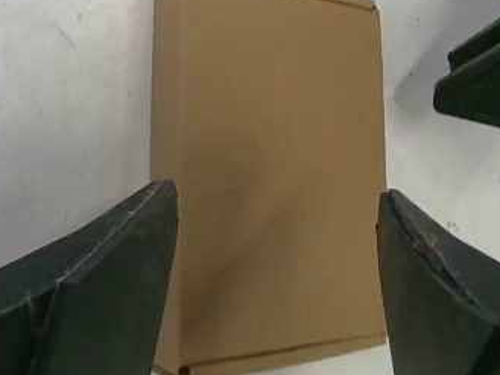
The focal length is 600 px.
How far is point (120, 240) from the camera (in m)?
0.105
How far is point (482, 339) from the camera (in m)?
0.064
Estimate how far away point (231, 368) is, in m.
0.179
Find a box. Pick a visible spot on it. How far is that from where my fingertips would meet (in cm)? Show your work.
Where the fingertips would meet: at (274, 200), depth: about 14.9 cm
Box: at (269, 128), depth: about 19.9 cm
Ahead = object depth - fingertip depth = 19.9 - 14.9 = 5.0 cm
Right of the fingertips: about -0.3 cm
Down from the fingertips: about -1.8 cm
Distance = sqrt(ahead^2 + right^2 + down^2) = sqrt(5.0^2 + (-0.3)^2 + (-1.8)^2) = 5.3 cm
